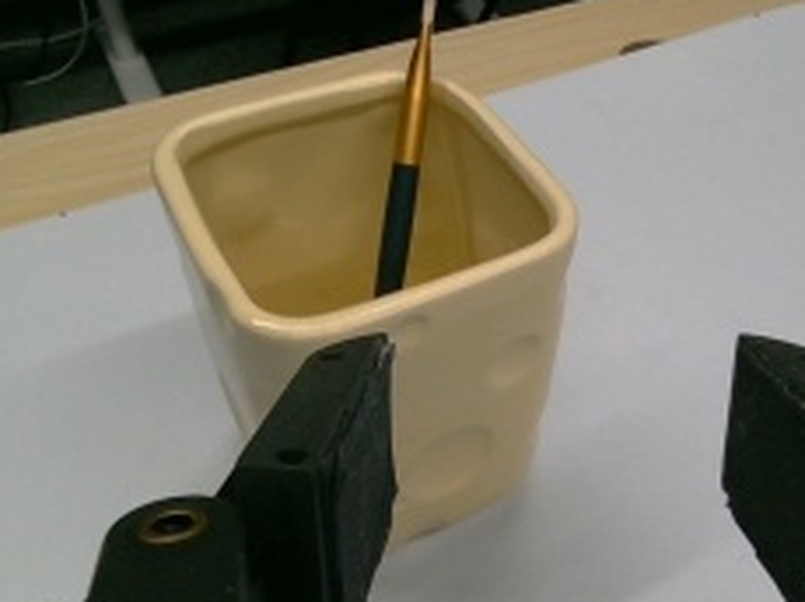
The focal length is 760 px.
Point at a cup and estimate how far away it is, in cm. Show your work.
Location: (271, 169)
Edges: (330, 84), (465, 511)
Apparent size = sqrt((465 - 330)^2 + (511 - 84)^2) = 448 px
True size: about 12.5 cm
Distance from the camera = focal length * true size / apparent size = 760 * 12.5 / 448 = 21.2 cm
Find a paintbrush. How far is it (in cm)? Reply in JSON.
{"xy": [400, 211], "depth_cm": 20.5}
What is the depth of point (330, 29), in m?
1.61
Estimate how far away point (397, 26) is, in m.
1.68
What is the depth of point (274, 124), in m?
0.19
